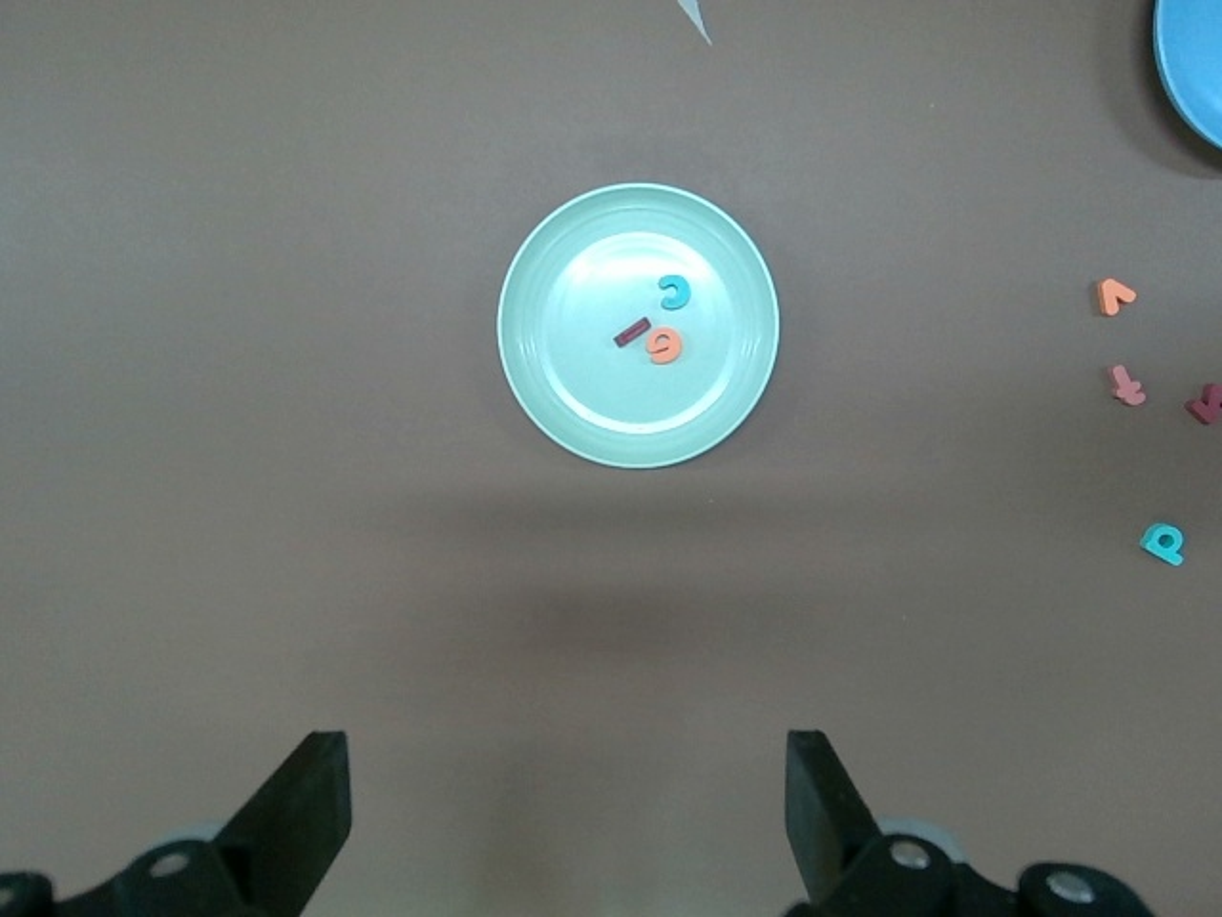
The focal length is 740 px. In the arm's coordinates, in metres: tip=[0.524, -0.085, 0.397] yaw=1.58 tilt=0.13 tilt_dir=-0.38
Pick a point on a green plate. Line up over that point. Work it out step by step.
Green plate: at (621, 409)
Where the gripper would land: (628, 442)
Gap right in the picture ~ -0.005 m
Gap up in the picture ~ 0.023 m
Picture right, in the arm's axes = (cos(yaw), sin(yaw)) = (cos(1.58), sin(1.58)) = (-0.009, 1.000)
Picture up, in the arm's axes = (-sin(yaw), cos(yaw)) = (-1.000, -0.009)
Move = gap right * picture right + gap up * picture up = -0.005 * (-0.009, 1.000) + 0.023 * (-1.000, -0.009) = (-0.023, -0.005) m
New position = tip + move = (0.524, -0.085) + (-0.023, -0.005) = (0.501, -0.090) m
Distance to move = sqrt((-0.023)**2 + (-0.005)**2) = 0.024 m
Lined up already (within 0.02 m)? 0.024 >= 0.02, so no
